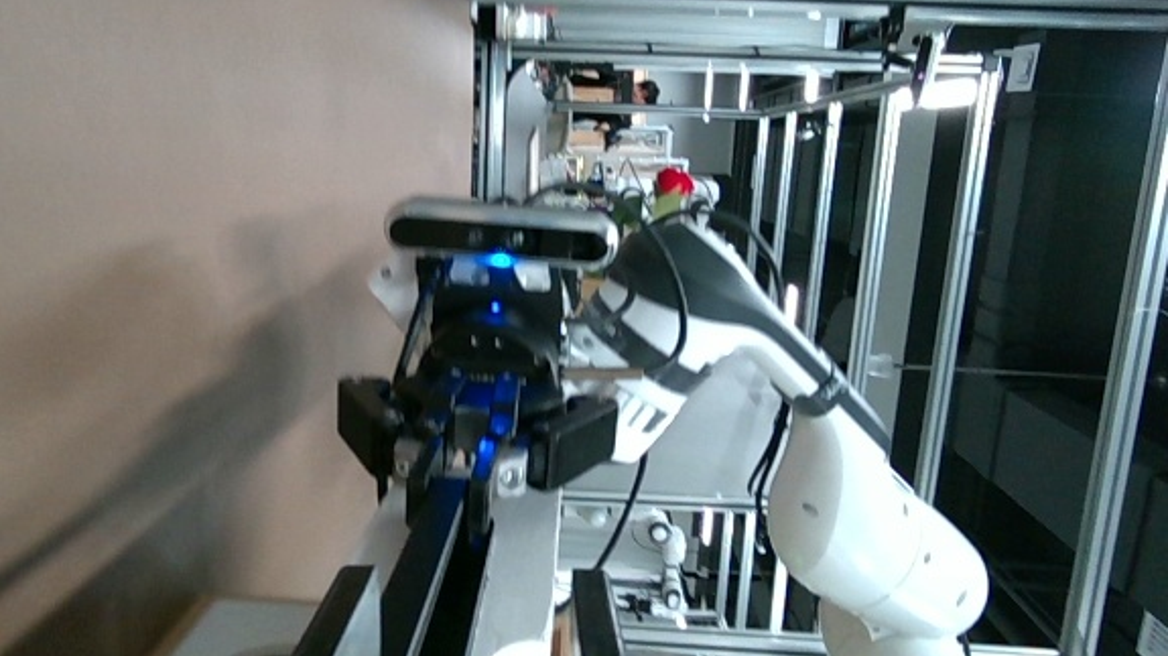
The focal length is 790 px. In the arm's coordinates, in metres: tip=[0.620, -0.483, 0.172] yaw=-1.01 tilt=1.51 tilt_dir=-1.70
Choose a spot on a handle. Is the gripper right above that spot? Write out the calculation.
Handle: pixel (427, 608)
Spot straight below the gripper: left of the image
Offset right in the image ≈ 0.017 m
Offset up in the image ≈ -0.038 m
Image right, in the arm's axes = (cos(yaw), sin(yaw)) = (cos(-1.01), sin(-1.01)) = (0.532, -0.847)
Image up, in the arm's axes = (-sin(yaw), cos(yaw)) = (0.847, 0.532)
Move = offset right · image right + offset up · image up = 0.017 · (0.532, -0.847) + (-0.038) · (0.847, 0.532) = (-0.023, -0.035) m
New position = tip + move = (0.620, -0.483) + (-0.023, -0.035) = (0.597, -0.518) m
Distance to move = √((-0.023)² + (-0.035)²) = 0.042 m
Lined up (within 0.02 m)? 0.042 ≥ 0.02, so no
